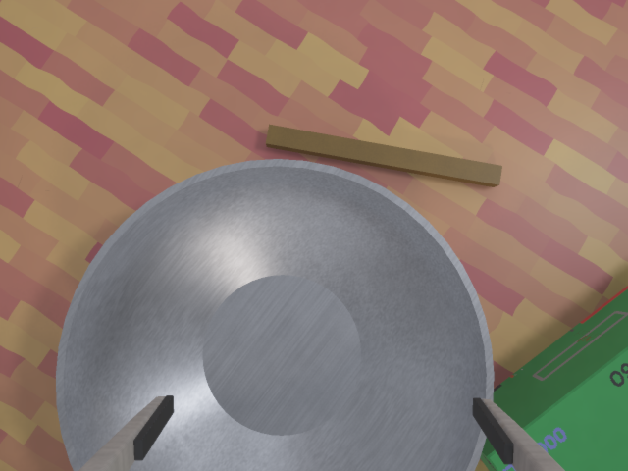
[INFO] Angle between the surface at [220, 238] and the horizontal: 38°
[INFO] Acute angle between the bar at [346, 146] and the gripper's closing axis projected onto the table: 10°
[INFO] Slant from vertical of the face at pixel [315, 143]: 90°
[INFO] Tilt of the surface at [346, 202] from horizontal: 50°
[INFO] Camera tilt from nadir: 4°
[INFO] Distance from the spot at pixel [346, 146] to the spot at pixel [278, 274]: 8 cm
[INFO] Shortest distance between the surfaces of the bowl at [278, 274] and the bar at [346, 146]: 4 cm
